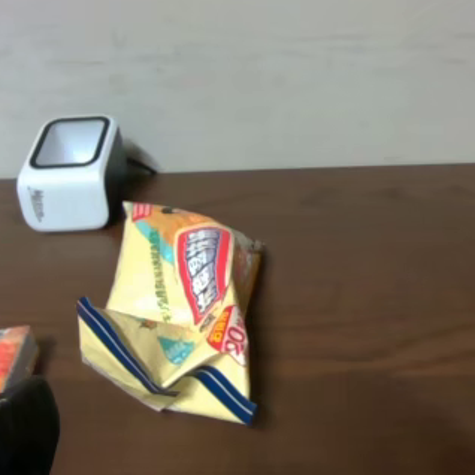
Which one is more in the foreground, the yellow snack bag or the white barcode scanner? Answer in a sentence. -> Measured from the camera, the closer of the yellow snack bag and the white barcode scanner is the yellow snack bag.
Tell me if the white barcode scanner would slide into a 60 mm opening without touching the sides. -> no
